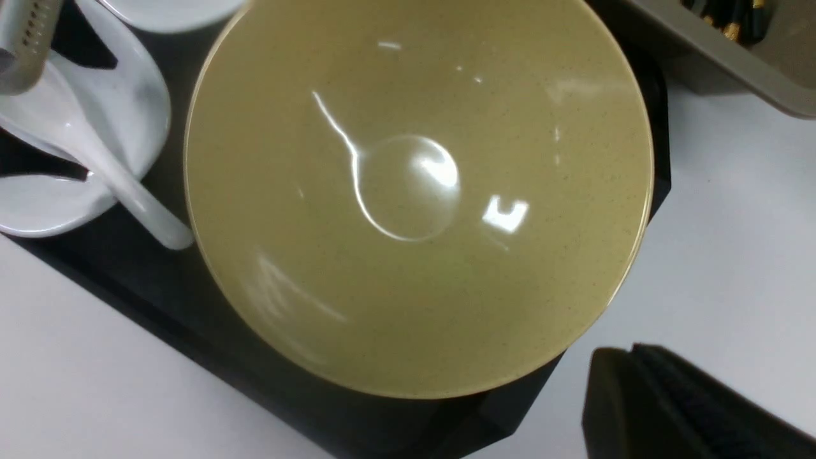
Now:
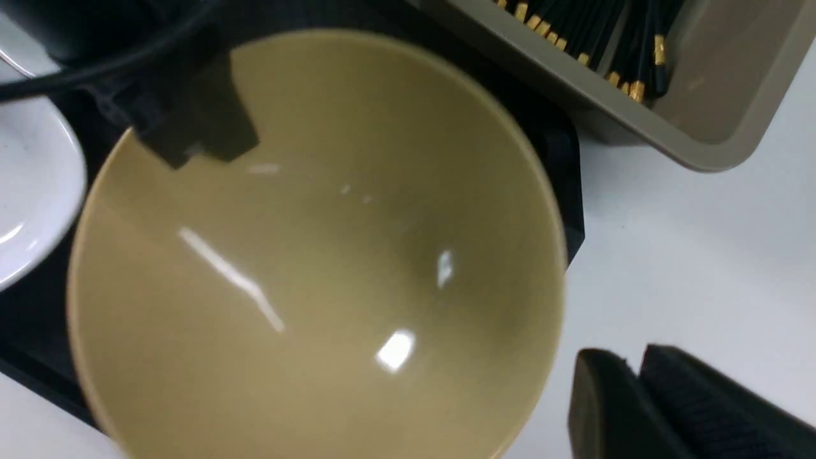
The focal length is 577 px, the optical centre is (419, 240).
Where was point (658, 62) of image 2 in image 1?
[756, 5]
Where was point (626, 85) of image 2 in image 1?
[719, 29]
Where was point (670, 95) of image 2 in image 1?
[768, 40]
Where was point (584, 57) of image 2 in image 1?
[676, 1]
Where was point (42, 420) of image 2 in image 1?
[141, 348]
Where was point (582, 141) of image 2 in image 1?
[671, 91]
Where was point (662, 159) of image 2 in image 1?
[756, 110]
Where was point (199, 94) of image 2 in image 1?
moved
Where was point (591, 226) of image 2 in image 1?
[677, 178]
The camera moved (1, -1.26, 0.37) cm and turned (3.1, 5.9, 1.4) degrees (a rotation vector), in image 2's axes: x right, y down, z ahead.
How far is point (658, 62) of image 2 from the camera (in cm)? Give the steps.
Same point in image 1: (756, 5)
Lens distortion: small
Corrected for the turn = (756, 5) rotated by (-3.1, -5.9, -1.4) degrees = (670, 45)
Disparity in y = 45 - 62 = -17 px
Pixels from centre = 45 - 240 = -195 px
Depth = (focal length × move down - pixels from centre × move ahead) / disparity = (577 × (-1.26) - (-195) × 0.37) / (-17) = (-727.02 - (-72.15)) / (-17) = -654.87 / (-17) = 38.5 cm
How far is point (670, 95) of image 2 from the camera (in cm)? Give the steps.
Same point in image 1: (768, 40)
Lens distortion: small
Corrected for the turn = (768, 40) rotated by (-3.1, -5.9, -1.4) degrees = (682, 77)
Disparity in y = 77 - 95 = -18 px
Pixels from centre = 77 - 240 = -163 px
Depth = (focal length × move down - pixels from centre × move ahead) / disparity = (577 × (-1.26) - (-163) × 0.37) / (-18) = (-727.02 - (-60.31)) / (-18) = -666.71 / (-18) = 37.0 cm
